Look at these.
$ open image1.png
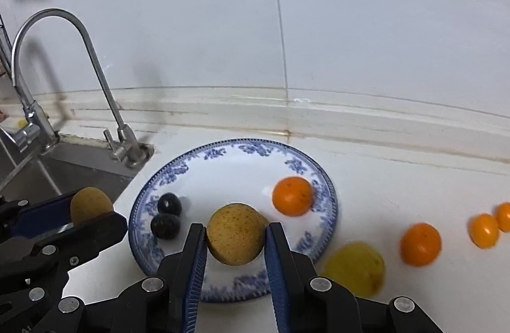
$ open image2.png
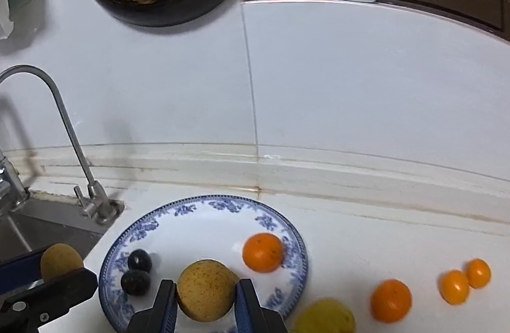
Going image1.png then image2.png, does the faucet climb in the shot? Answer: No
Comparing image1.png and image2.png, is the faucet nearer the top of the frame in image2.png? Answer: No
